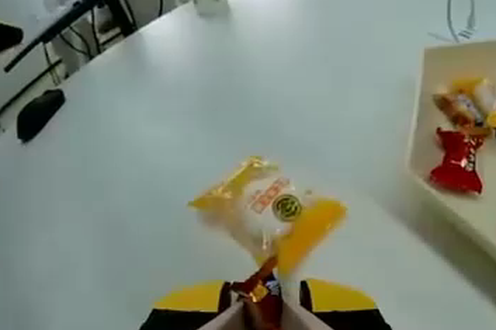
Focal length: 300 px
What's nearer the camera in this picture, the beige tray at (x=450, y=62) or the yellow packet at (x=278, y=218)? The yellow packet.
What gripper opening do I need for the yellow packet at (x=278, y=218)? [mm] Roughly 42 millimeters.
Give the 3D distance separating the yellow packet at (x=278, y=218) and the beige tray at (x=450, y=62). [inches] Roughly 6.5 inches.
